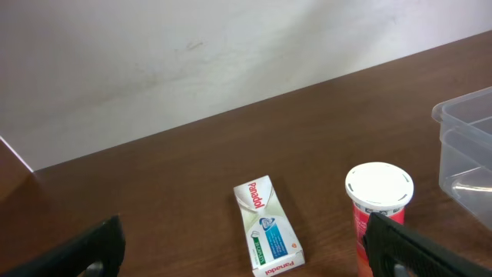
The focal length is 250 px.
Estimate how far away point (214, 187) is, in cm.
39.4
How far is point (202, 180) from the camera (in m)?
0.418
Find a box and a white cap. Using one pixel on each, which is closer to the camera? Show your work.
Box: pixel (274, 245), depth ≈ 24.7 cm
White cap: pixel (378, 181), depth ≈ 14.3 cm
Comparison: 14.3 < 24.7
Closer: white cap
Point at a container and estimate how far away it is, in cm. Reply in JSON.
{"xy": [463, 114], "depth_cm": 24.4}
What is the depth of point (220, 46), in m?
0.557
